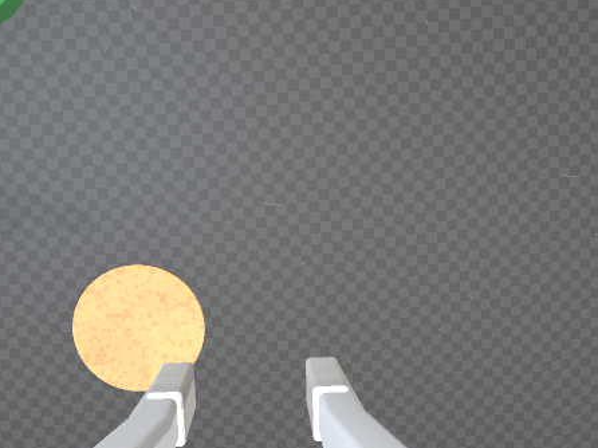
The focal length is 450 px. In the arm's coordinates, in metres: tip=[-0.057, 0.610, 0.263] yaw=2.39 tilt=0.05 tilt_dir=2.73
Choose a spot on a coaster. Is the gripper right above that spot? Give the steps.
Coaster: at (137, 325)
Spot straight below the gripper: (246, 260)
Gap right in the picture ≈ -0.084 m
Gap up in the picture ≈ -0.046 m
Picture right, in the arm's axes = (cos(yaw), sin(yaw)) = (cos(2.39), sin(2.39)) = (-0.731, 0.683)
Picture up, in the arm's axes = (-sin(yaw), cos(yaw)) = (-0.683, -0.731)
Move = gap right × picture right + gap up × picture up = -0.084 × (-0.731, 0.683) + (-0.046) × (-0.683, -0.731) = (0.093, -0.024) m
Target = tip + move = (-0.057, 0.610) + (0.093, -0.024) = (0.036, 0.586) m
Distance to move = √(0.093² + (-0.024)²) = 0.096 m
Lined up (within 0.02 m)? 0.096 ≥ 0.02, so no
